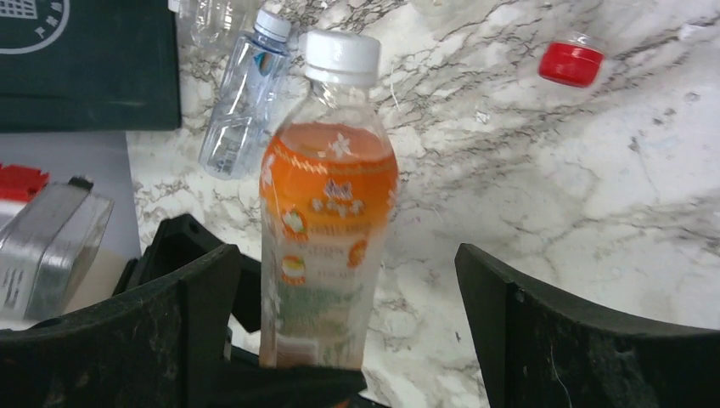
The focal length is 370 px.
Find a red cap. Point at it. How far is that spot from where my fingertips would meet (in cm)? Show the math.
Where the fingertips would meet: at (345, 252), depth ~ 14.9 cm
Red cap: at (571, 61), depth ~ 20.4 cm
Forward = object depth - fingertip depth = 20.4 - 14.9 = 5.5 cm
Right of the fingertips ~ 12.4 cm
Down from the fingertips ~ -9.9 cm
Total distance = sqrt(forward**2 + right**2 + down**2) = sqrt(5.5**2 + 12.4**2 + (-9.9)**2) = 16.8 cm
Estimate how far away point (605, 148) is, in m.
0.237
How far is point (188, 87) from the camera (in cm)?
49.9
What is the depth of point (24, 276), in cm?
12.6
